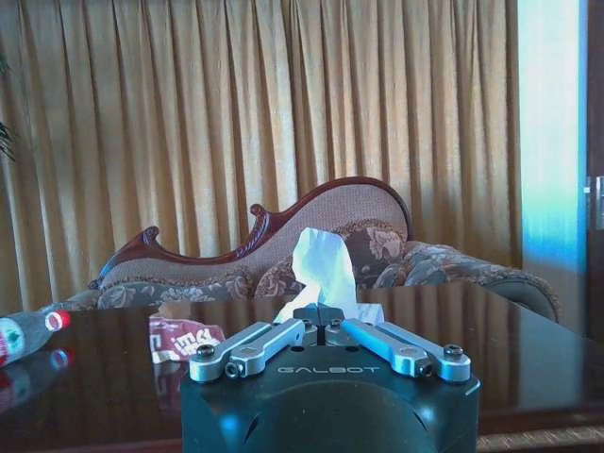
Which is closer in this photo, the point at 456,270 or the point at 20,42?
the point at 456,270

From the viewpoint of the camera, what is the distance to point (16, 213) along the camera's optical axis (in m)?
2.370

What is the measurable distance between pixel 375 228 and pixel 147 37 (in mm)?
1905

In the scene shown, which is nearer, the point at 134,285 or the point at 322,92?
the point at 134,285

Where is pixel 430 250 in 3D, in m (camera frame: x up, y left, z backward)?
(-0.095, -0.583, -1.624)

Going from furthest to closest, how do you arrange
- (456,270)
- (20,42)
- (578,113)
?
(20,42) → (578,113) → (456,270)

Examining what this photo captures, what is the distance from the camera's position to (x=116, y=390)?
0.434 metres

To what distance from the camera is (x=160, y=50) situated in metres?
2.345

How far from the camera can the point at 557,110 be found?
1805 millimetres

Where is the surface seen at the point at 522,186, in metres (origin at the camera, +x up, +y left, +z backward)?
(0.248, -1.304, -2.136)

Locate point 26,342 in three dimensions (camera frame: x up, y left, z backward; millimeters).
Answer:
(-166, 398, -535)

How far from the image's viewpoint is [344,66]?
8.002 ft

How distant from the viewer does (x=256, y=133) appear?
2.408 meters

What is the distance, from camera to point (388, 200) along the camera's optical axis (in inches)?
76.02

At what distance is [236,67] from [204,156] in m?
0.608

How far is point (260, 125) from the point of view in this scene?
7.906 feet

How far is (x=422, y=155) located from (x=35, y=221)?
8.556 feet

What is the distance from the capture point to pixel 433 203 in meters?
2.544

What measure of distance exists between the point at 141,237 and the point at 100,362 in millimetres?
1527

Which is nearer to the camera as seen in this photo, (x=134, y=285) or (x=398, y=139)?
(x=134, y=285)

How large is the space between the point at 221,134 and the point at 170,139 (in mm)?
333

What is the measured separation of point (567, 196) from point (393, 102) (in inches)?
46.89

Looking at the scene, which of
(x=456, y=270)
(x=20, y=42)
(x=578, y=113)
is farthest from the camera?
(x=20, y=42)
